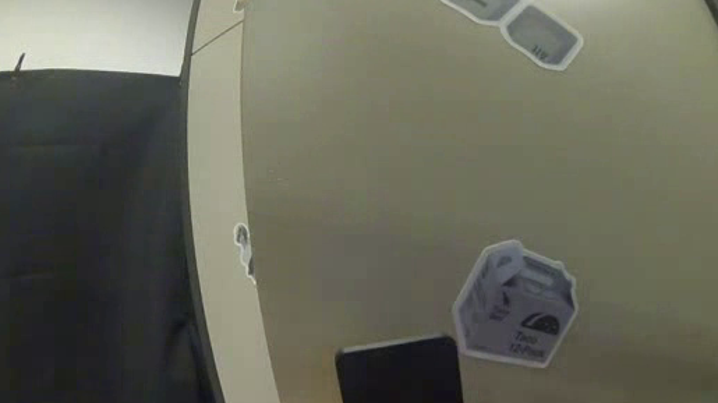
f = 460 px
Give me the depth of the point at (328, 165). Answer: About 6.1 in.
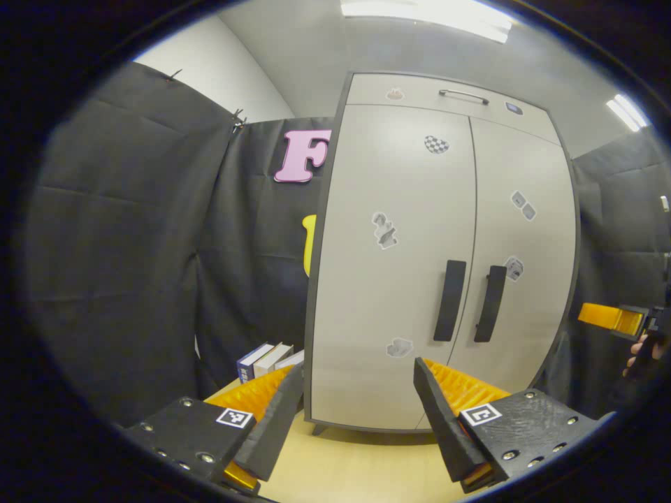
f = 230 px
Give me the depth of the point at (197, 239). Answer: About 35.1 in.
